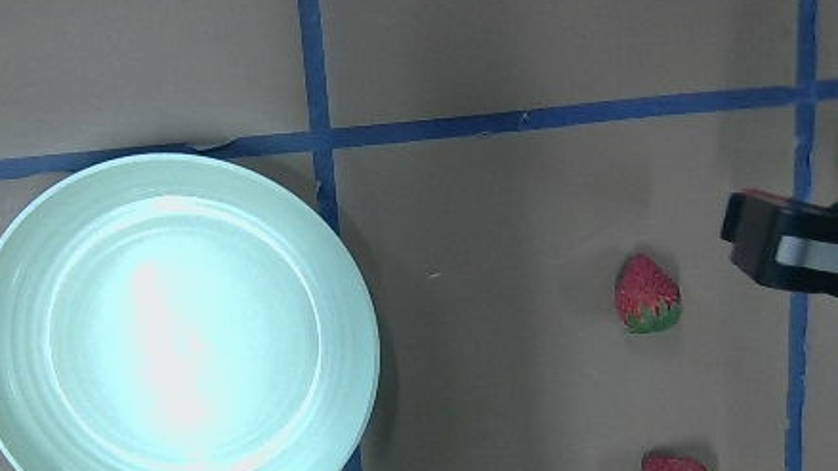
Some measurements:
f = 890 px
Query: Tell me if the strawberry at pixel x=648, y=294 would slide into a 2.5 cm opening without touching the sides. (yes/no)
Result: No.
